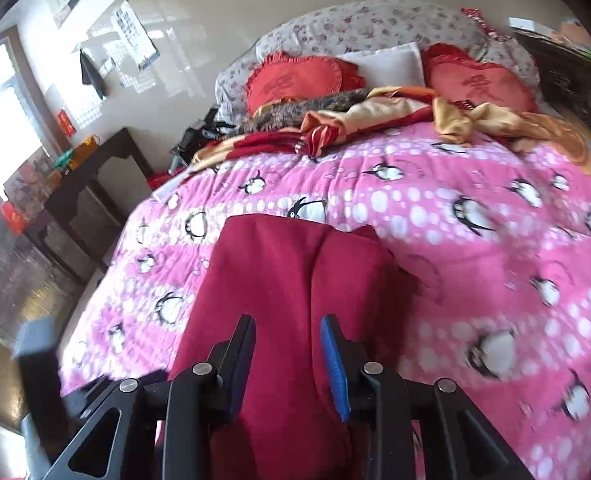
Operator: is the spot at x=175, y=86 behind the spot at x=318, y=141 depth-wise
Return a boolean.
Robot: true
Operator: The spot at x=286, y=357 closer than the spot at x=429, y=195? Return a boolean.
Robot: true
Operator: How far from the camera would you say the spot at x=484, y=203 is? Answer in centimeters.
Robot: Approximately 21 cm.
Operator: camera to the spot at x=340, y=194 distance pls
Answer in centimeters.
Robot: Maybe 28 cm.
Operator: Between the spot at x=484, y=203 and the spot at x=318, y=141, what's the distance? Answer in centimeters.
Robot: They're about 24 cm apart.
Operator: Find the distance between the spot at x=175, y=86 and the spot at x=420, y=294. Answer in centimeters.
Robot: Roughly 157 cm in a straight line.
Operator: Please report the distance between the lens and the spot at x=420, y=294. Answer in centimeters.
Robot: About 20 cm from the camera.
